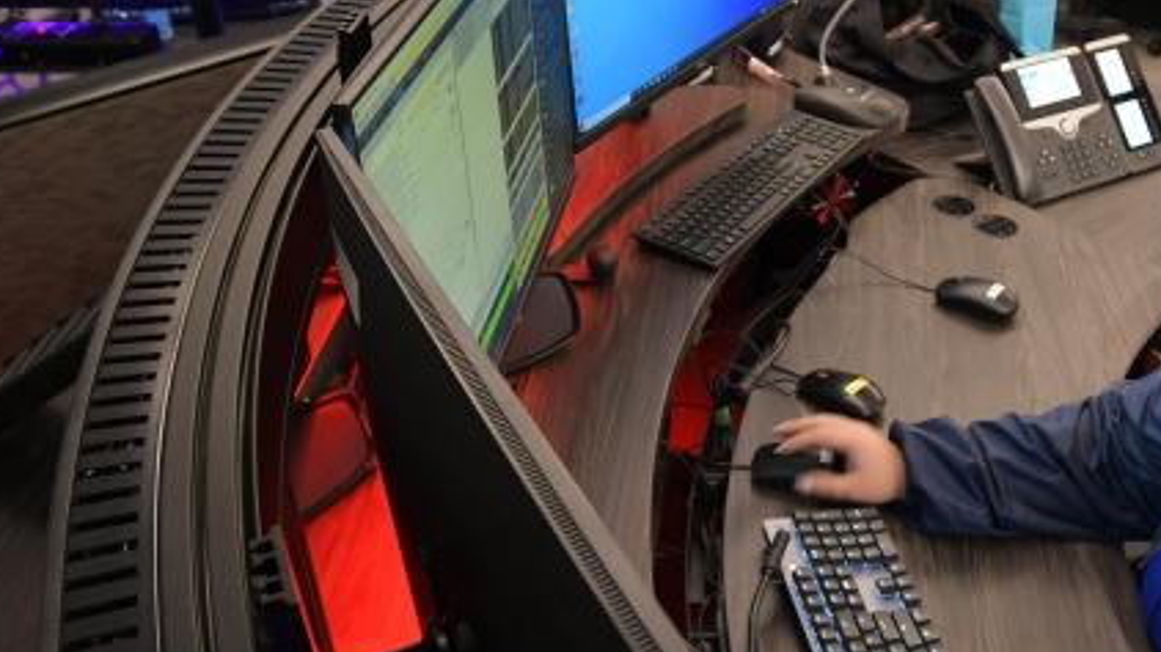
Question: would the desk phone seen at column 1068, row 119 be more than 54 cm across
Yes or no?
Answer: No.

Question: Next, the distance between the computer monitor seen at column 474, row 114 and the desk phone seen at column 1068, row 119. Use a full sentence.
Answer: Measured point to point, the computer monitor seen at column 474, row 114 and the desk phone seen at column 1068, row 119 are 890 mm apart.

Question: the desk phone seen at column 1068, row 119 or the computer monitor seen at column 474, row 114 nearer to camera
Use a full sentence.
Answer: Checking the desk phone seen at column 1068, row 119 against the computer monitor seen at column 474, row 114, the one with less depth is the computer monitor.

